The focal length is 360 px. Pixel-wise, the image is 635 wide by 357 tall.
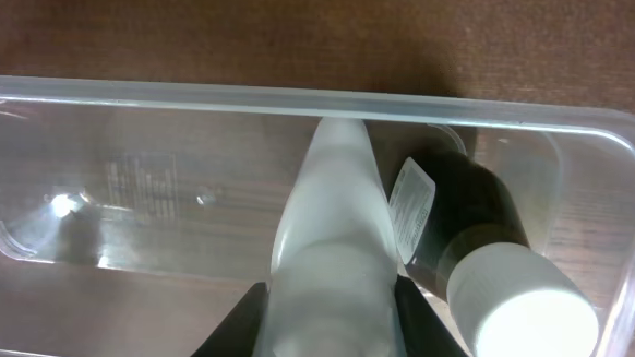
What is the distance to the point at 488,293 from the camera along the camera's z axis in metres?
0.086

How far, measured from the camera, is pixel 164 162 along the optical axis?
0.204m

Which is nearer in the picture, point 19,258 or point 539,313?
point 539,313

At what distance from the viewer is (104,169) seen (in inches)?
8.22

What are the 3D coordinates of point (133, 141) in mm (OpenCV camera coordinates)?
(-106, -21, 202)

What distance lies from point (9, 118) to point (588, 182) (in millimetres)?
328

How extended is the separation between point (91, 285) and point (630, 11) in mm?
340

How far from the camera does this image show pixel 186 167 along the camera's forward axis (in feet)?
0.670

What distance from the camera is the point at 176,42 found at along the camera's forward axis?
0.601 feet

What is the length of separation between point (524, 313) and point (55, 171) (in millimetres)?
247

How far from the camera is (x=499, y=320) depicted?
0.083 meters

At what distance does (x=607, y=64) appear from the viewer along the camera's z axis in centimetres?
17.0

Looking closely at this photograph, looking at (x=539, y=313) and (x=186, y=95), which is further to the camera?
(x=186, y=95)

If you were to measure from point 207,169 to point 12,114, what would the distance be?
0.120 meters

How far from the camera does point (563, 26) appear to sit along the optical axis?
0.546 ft

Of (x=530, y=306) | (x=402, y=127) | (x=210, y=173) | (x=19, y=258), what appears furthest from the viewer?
(x=19, y=258)

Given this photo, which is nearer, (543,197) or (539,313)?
(539,313)

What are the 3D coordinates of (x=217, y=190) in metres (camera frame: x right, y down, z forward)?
(-0.058, 0.007, 0.207)

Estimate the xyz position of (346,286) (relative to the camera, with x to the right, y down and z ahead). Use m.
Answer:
(0.006, 0.024, 0.079)

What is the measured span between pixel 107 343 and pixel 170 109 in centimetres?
17.7

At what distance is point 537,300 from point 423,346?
3.6cm

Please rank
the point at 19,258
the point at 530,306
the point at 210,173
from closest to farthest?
the point at 530,306 < the point at 210,173 < the point at 19,258

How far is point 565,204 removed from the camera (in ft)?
0.630
